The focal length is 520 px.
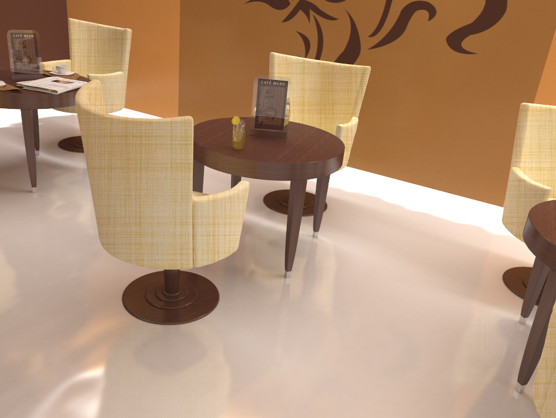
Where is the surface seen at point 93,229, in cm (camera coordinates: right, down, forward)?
(-113, 12, 318)

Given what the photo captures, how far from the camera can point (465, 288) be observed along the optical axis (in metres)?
2.96

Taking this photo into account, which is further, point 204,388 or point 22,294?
point 22,294

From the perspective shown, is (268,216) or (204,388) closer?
(204,388)

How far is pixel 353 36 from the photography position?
13.4 ft

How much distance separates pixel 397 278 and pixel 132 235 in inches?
62.2

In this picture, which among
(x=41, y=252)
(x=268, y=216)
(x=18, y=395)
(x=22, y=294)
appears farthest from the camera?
(x=268, y=216)

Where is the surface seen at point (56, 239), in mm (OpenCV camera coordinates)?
(-1286, 179, 3015)

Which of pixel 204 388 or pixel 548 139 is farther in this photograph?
pixel 548 139

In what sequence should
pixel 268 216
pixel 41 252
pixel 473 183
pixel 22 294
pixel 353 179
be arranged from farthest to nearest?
pixel 353 179, pixel 473 183, pixel 268 216, pixel 41 252, pixel 22 294

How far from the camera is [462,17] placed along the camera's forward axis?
366 cm

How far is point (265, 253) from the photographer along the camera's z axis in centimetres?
311

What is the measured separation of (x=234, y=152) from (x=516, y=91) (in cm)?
218

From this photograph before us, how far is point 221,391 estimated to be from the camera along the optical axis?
2046mm

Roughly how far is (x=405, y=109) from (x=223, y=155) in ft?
6.53

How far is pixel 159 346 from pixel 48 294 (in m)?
0.68

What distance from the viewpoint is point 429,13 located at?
3.75 meters

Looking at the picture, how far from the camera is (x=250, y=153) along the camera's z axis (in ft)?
8.67

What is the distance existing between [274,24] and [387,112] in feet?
3.99

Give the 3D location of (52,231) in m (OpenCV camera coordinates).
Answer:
(-1.35, 0.13, 3.11)

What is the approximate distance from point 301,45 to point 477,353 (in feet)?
9.37

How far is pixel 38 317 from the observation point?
236 cm

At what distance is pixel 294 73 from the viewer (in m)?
3.81
